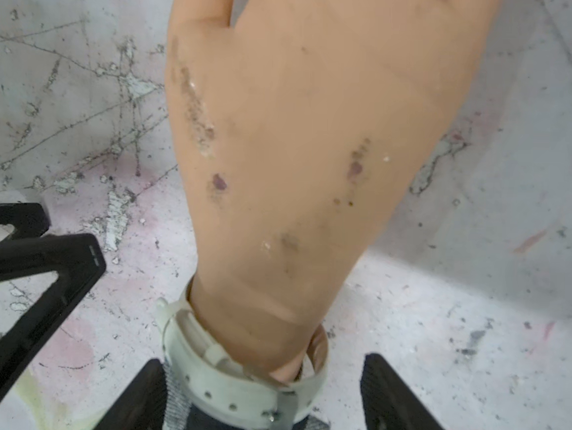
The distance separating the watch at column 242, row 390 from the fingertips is 8 mm.
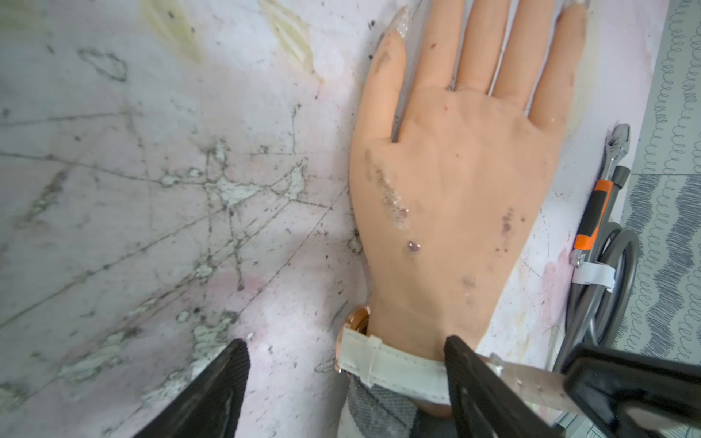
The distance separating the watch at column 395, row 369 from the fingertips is 23 mm.
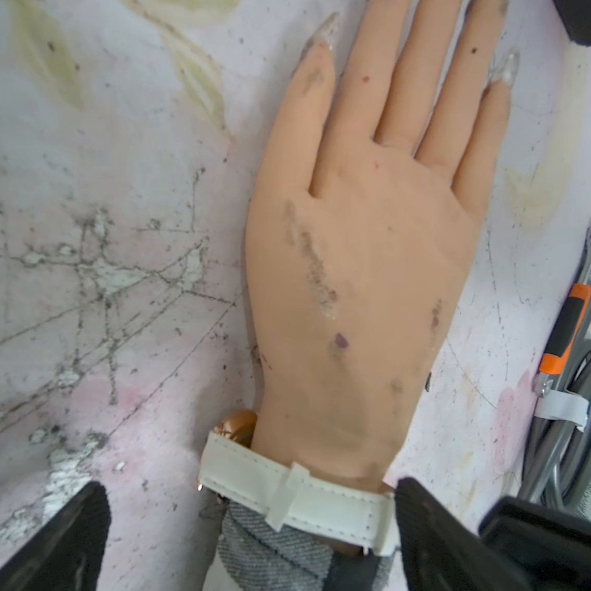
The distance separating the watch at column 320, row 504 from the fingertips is 28 mm.
